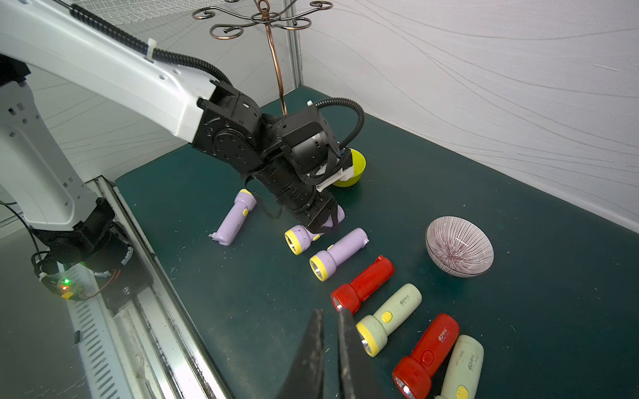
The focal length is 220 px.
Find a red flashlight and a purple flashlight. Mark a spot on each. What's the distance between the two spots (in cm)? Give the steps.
Red flashlight: at (351, 294), depth ≈ 37.1 cm
Purple flashlight: at (225, 234), depth ≈ 46.2 cm
Offset in the image plane ≈ 26.3 cm
Depth offset = 46.2 − 37.1 = 9.1 cm
Distance = √(offset in the image plane² + depth offset²) = √(26.3² + 9.1²) = 27.8 cm
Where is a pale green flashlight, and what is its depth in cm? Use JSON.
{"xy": [380, 323], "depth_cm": 33.8}
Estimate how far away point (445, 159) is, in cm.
64.2
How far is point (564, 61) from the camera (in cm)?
44.6
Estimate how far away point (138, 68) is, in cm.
20.9
